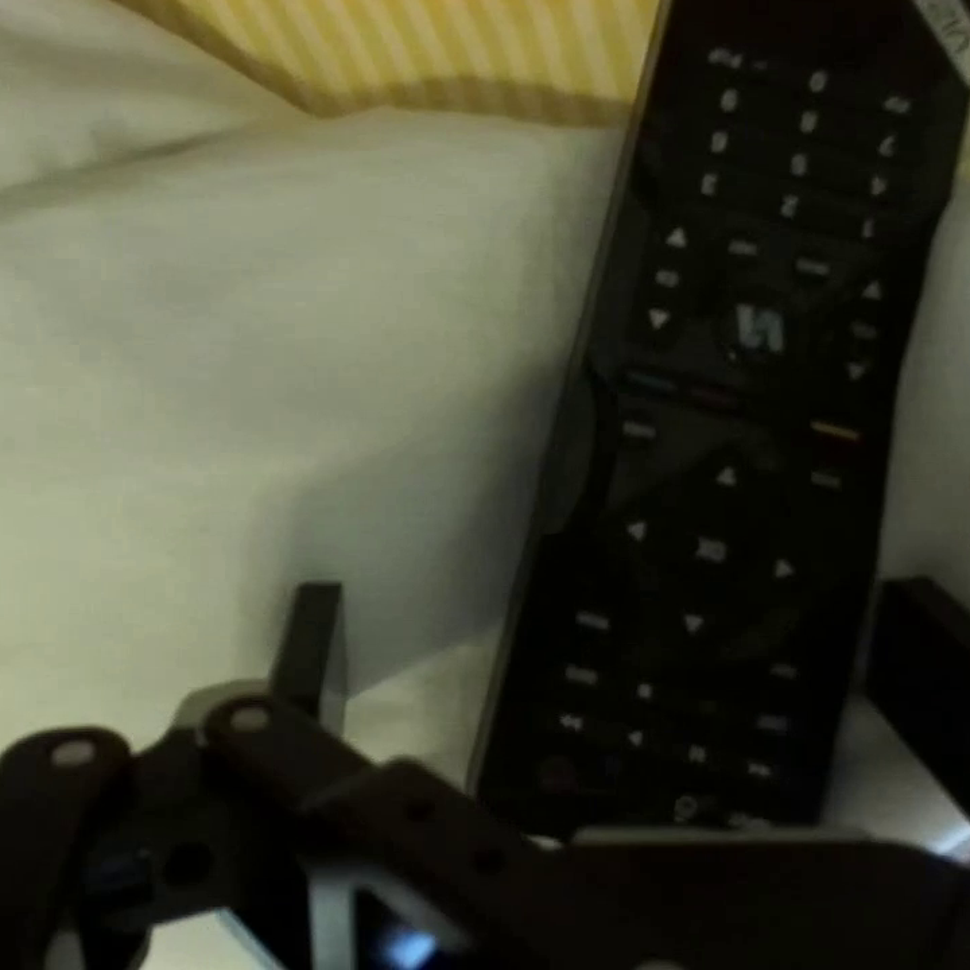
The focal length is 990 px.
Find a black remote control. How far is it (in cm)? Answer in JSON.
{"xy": [697, 574], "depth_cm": 15.3}
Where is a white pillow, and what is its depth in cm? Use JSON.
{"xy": [68, 345], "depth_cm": 15.4}
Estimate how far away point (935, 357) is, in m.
0.15
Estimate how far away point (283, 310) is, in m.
0.15
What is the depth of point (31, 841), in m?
0.09
